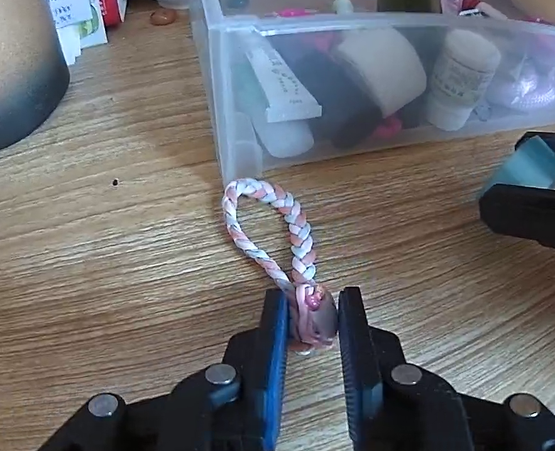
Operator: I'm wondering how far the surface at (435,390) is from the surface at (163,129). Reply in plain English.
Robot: I'd say 6.6 inches.
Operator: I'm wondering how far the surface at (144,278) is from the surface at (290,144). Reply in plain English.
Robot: I'd say 3.1 inches.
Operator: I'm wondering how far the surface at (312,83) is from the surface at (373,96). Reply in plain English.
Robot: I'd say 1.1 inches.
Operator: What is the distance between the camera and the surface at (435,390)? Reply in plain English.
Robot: Approximately 2.8 inches.
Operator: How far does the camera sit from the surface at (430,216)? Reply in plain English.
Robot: Looks like 6.3 inches.
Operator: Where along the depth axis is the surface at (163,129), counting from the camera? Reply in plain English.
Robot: About 7.3 inches from the camera.
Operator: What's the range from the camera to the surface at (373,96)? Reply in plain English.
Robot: It's roughly 5.6 inches from the lens.
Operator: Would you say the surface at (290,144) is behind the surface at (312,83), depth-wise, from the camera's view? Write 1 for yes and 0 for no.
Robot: 1
